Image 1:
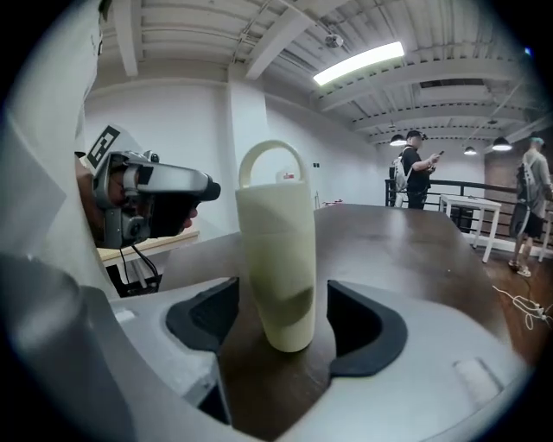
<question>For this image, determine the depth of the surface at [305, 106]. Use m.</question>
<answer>2.12</answer>
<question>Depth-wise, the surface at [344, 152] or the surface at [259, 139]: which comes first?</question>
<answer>surface at [259, 139]</answer>
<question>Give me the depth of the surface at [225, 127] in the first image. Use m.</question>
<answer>1.50</answer>
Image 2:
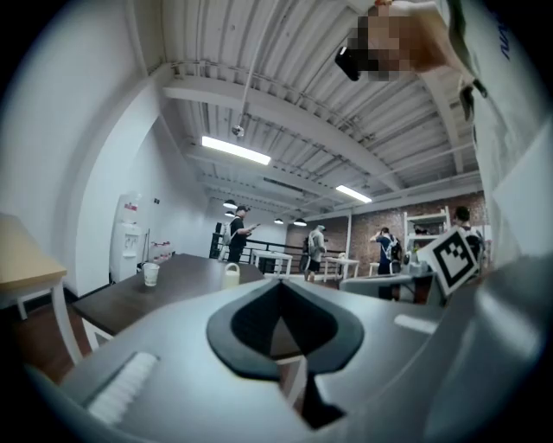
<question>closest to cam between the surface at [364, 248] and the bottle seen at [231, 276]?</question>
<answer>bottle seen at [231, 276]</answer>
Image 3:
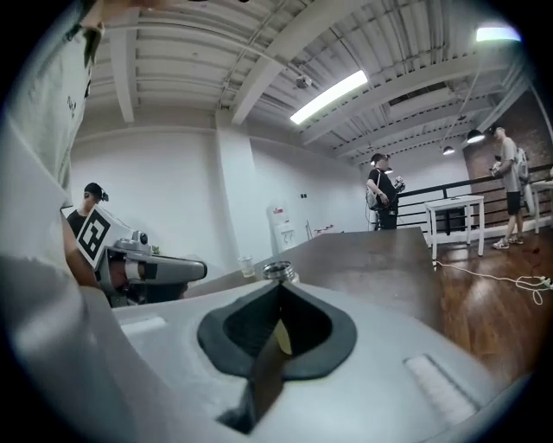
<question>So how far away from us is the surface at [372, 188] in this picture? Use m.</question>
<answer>1.40</answer>
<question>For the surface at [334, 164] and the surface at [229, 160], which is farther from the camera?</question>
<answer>surface at [334, 164]</answer>
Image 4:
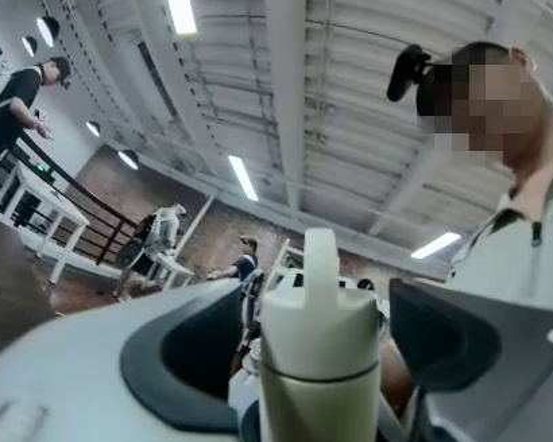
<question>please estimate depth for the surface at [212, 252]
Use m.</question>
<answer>4.25</answer>
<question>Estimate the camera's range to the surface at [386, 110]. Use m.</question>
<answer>1.60</answer>
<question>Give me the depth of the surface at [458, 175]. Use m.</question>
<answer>1.81</answer>
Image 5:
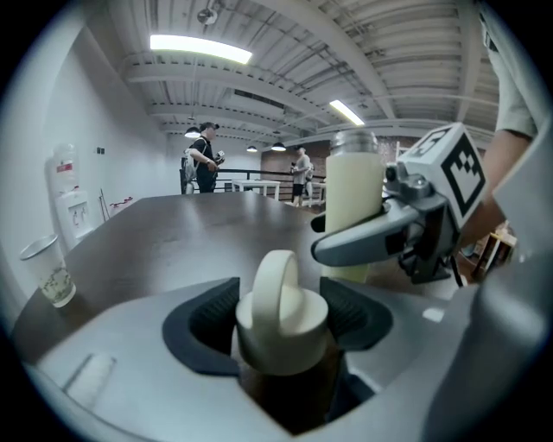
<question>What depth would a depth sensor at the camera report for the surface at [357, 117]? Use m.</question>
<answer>2.09</answer>
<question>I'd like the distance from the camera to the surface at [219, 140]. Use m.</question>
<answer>4.79</answer>
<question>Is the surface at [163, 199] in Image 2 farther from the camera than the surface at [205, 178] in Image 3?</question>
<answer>Yes.</answer>
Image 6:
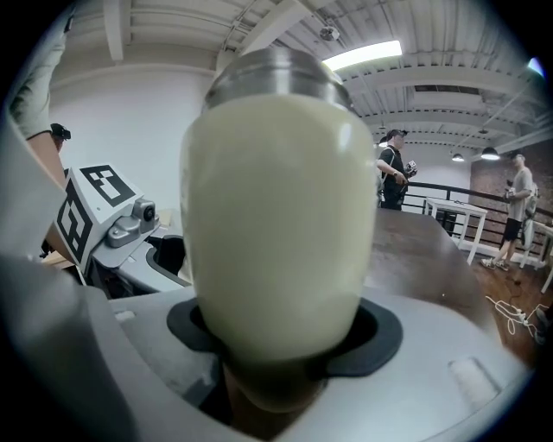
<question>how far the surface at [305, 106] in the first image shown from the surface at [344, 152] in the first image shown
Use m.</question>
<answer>1.70</answer>
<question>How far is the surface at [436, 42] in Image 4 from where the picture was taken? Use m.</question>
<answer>0.83</answer>
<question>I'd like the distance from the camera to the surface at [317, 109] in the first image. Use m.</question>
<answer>2.33</answer>
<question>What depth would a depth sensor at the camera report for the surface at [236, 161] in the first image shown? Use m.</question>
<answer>1.47</answer>
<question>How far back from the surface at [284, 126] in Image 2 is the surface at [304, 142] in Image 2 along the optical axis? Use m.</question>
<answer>0.69</answer>
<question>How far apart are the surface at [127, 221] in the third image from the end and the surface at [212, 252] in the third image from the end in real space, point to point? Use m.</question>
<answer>1.78</answer>
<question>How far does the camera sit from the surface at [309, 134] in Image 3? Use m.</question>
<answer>2.73</answer>
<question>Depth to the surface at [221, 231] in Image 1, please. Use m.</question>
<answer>1.72</answer>
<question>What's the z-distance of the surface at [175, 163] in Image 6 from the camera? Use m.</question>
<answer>1.21</answer>
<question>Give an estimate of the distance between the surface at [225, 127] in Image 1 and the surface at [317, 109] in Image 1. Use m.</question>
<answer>2.12</answer>
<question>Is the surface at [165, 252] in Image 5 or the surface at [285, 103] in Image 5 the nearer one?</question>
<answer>surface at [165, 252] in Image 5</answer>
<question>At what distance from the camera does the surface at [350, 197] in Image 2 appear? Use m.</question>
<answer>4.08</answer>
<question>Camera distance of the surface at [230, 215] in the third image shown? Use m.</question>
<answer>1.66</answer>
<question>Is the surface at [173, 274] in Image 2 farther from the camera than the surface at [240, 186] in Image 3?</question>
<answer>No.</answer>
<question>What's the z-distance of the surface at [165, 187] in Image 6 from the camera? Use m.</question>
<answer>1.19</answer>
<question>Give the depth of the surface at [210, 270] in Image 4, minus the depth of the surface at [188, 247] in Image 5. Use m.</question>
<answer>3.88</answer>
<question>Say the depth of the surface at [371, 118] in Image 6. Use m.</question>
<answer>2.77</answer>
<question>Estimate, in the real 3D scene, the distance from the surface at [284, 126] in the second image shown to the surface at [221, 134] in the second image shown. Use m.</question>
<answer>1.49</answer>
